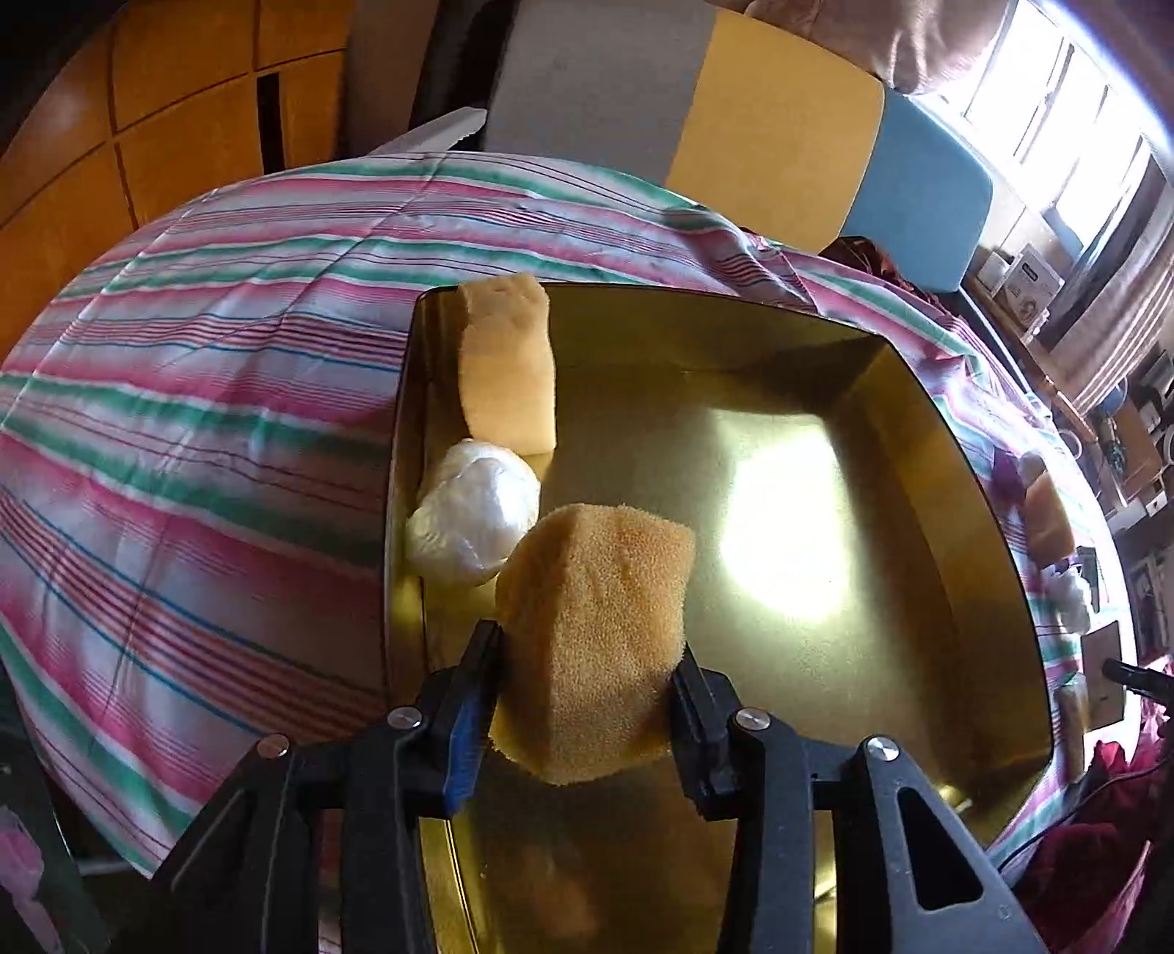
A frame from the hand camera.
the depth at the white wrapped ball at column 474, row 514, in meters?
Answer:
0.128 m.
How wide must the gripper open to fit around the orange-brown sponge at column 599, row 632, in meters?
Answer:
The orange-brown sponge at column 599, row 632: about 0.042 m.
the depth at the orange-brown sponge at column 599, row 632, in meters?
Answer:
The orange-brown sponge at column 599, row 632 sits about 0.096 m away.
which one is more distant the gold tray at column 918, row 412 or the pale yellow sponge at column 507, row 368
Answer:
The gold tray is more distant.
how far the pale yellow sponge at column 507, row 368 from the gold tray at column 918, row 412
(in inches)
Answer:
The distance is about 9.2 in.
